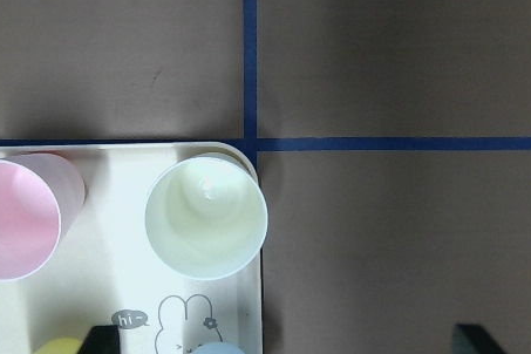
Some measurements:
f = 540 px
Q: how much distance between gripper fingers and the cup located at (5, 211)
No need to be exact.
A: 11 in
